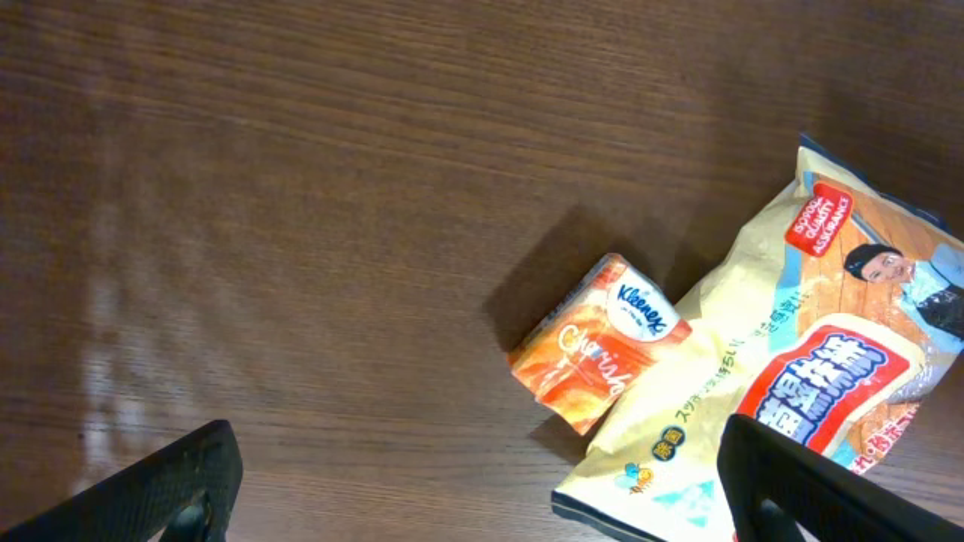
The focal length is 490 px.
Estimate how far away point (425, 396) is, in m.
0.26
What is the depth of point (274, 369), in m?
0.25
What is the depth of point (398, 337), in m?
0.25
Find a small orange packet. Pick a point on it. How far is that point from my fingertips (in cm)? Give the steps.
Where the fingertips would meet: pixel (478, 444), depth ≈ 9.5 cm
Small orange packet: pixel (583, 354), depth ≈ 22.7 cm
Forward = object depth - fingertip depth = 22.7 - 9.5 = 13.2 cm
Right of the fingertips ≈ 4.8 cm
Down from the fingertips ≈ 0.5 cm
Distance = √(forward² + right² + down²) = √(13.2² + 4.8² + 0.5²) = 14.1 cm
